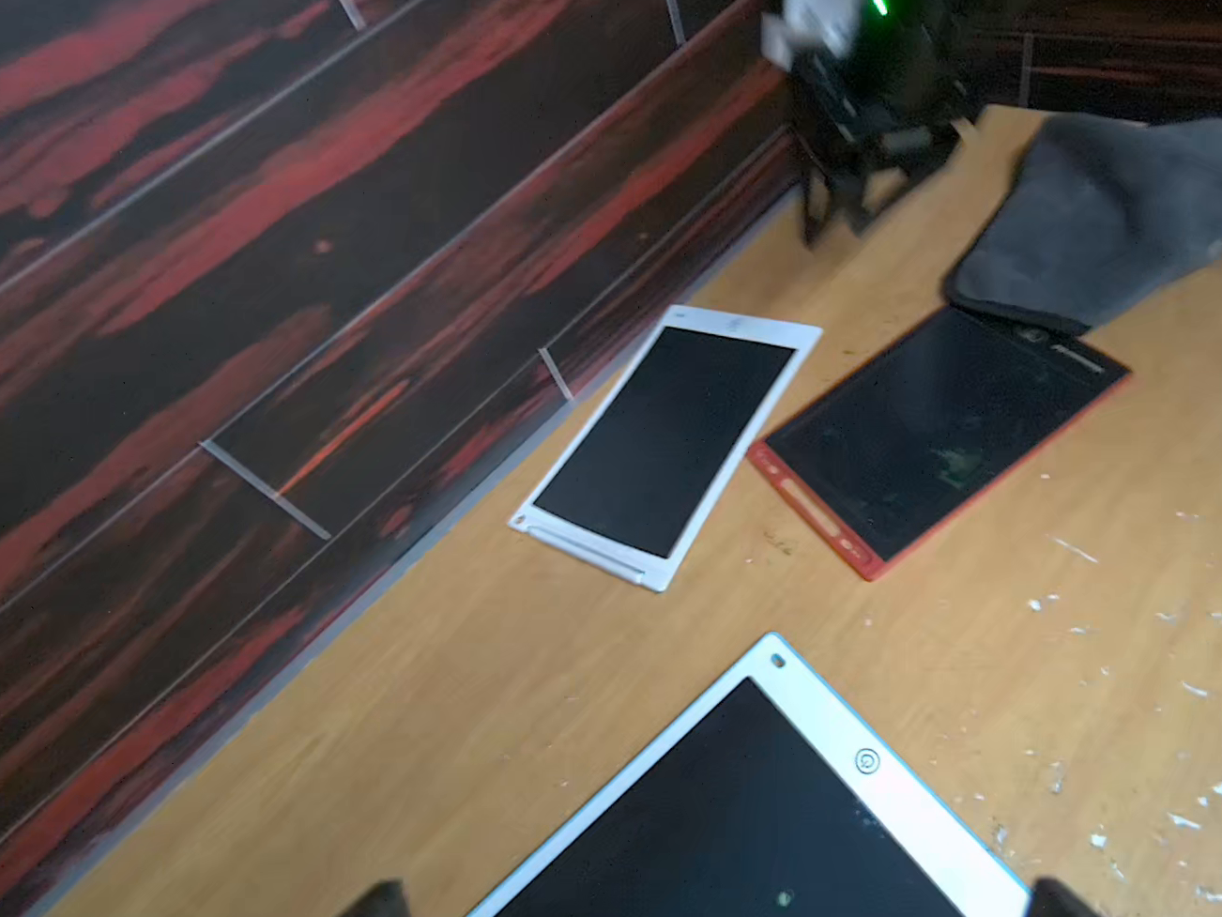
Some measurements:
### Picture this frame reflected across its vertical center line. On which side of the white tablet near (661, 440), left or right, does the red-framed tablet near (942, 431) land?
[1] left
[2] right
[1]

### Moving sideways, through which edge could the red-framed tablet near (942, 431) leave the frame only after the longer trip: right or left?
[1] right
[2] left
[2]

